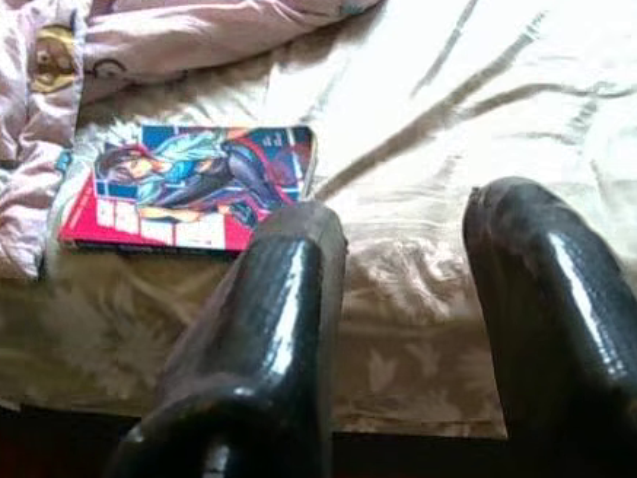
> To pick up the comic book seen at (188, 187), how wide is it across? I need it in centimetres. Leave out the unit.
21.2
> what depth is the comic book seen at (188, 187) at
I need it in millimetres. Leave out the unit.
543
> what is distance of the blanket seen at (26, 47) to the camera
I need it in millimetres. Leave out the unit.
573
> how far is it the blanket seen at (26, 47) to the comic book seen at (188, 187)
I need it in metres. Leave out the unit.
0.222
